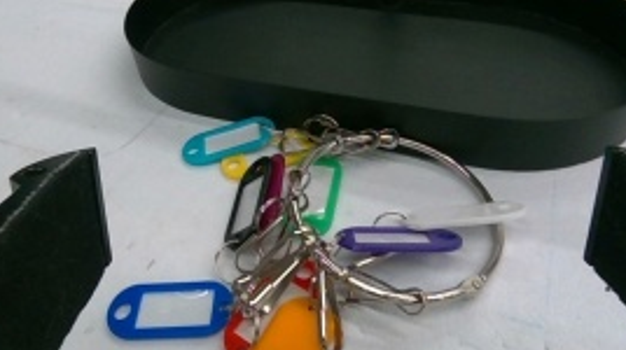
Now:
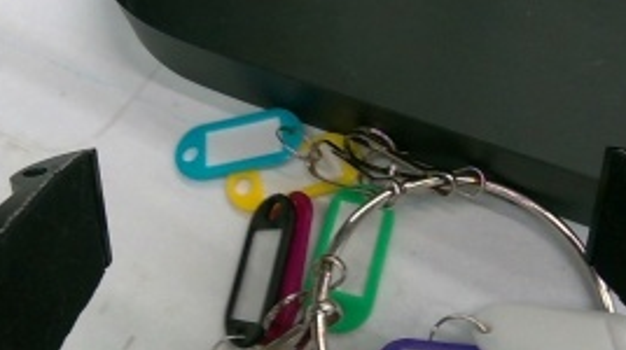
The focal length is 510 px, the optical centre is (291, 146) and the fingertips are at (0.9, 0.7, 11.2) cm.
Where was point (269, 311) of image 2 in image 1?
[258, 214]
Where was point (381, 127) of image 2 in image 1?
[328, 112]
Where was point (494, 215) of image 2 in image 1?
[412, 167]
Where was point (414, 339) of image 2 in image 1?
[362, 226]
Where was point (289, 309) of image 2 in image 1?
[273, 208]
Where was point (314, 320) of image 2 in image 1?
[290, 204]
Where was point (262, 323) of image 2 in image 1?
[253, 224]
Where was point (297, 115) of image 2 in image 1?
[271, 119]
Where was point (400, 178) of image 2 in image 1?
[342, 135]
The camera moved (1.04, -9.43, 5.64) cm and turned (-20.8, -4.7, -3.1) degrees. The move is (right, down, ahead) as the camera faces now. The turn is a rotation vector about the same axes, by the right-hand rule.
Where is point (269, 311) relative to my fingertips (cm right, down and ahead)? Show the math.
Match in image 1: (258, 214)
Lens distortion: small
Corrected for the turn = (258, 214) rotated by (20.8, 4.7, 3.1) degrees = (302, 26)
Shift in y = 26 − 311 = -285 px
Pixels from centre = 26 − 146 = -120 px
Depth = (focal length × move down − pixels from centre × move ahead) / shift = (510 × (-9.43) − (-120) × 5.64) / (-285) = (-4809.3 − (-676.8)) / (-285) = -4132.5 / (-285) = 14.5 cm
Right of the camera = (x − centre x) × depth / focal length = (269 − 291) × 14.5 / 510 = -0.6 cm
Down from the camera = (y − centre y) × depth / focal length = (311 − 146) × 14.5 / 510 = 4.7 cm
Offset = (right, down, depth) − fingertips = (-0.6, 4.7, 14.5) − (0.9, 0.7, 11.2) = (-1.5, 4.0, 3.3) cm
Between the fingers? no
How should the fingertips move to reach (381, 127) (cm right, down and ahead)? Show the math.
Match in image 1: (328, 112)
Lens distortion: small
Corrected for the turn = (328, 112) rotated by (20.8, 4.7, 3.1) degrees = (384, -85)
Shift in y = -85 − 127 = -212 px
Pixels from centre = -85 − 146 = -231 px
Depth = (focal length × move down − pixels from centre × move ahead) / shift = (510 × (-9.43) − (-231) × 5.64) / (-212) = (-4809.3 − (-1302.84)) / (-212) = -3506.46 / (-212) = 16.5 cm
Right of the camera = (x − centre x) × depth / focal length = (381 − 291) × 16.5 / 510 = 2.9 cm
Down from the camera = (y − centre y) × depth / focal length = (127 − 146) × 16.5 / 510 = -0.6 cm
Offset = (right, down, depth) − fingertips = (2.9, -0.6, 16.5) − (0.9, 0.7, 11.2) = (2.0, -1.3, 5.3) cm
Between the fingers? no
